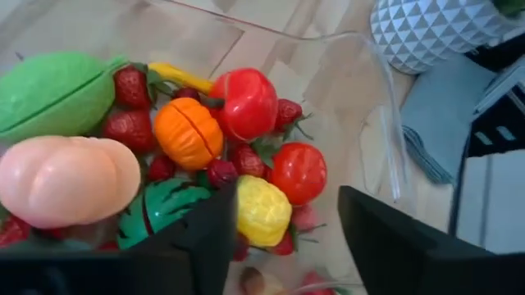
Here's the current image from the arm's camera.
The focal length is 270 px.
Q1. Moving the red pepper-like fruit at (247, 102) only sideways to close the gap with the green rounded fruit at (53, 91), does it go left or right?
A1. Left.

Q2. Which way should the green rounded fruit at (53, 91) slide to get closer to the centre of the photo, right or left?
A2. Right.

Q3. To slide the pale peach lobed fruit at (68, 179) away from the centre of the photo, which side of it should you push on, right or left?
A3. Right.

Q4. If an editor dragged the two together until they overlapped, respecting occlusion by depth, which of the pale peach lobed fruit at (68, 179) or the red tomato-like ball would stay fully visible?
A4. The pale peach lobed fruit.

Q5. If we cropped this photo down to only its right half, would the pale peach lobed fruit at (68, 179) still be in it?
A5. No.

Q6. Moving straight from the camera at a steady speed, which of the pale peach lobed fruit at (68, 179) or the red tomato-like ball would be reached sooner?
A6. The pale peach lobed fruit.

